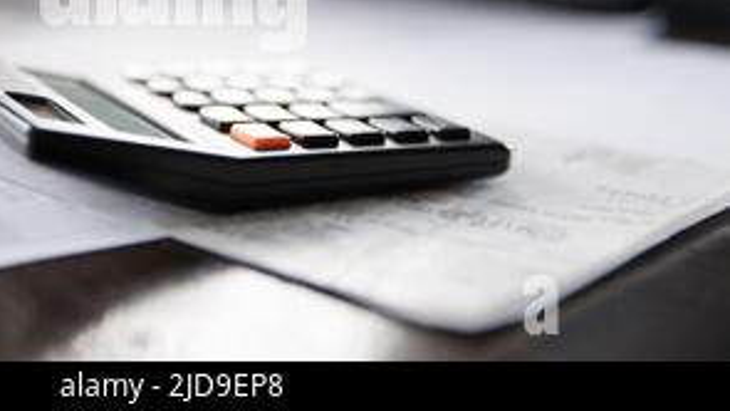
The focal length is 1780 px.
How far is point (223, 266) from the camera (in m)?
0.363
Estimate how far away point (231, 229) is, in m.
0.381
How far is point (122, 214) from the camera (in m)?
0.388
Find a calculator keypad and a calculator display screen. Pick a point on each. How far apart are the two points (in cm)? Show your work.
Calculator keypad: pixel (293, 110), depth ≈ 42.8 cm
Calculator display screen: pixel (105, 107), depth ≈ 42.9 cm
Difference in the image plane ≈ 4.5 cm
Depth difference = 42.9 - 42.8 = 0.1 cm
Distance = √(difference in the image plane² + depth difference²) = √(4.5² + 0.1²) = 4.5 cm
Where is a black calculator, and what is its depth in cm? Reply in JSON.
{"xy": [221, 132], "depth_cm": 40.8}
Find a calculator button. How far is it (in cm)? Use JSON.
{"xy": [369, 107], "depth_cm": 43.8}
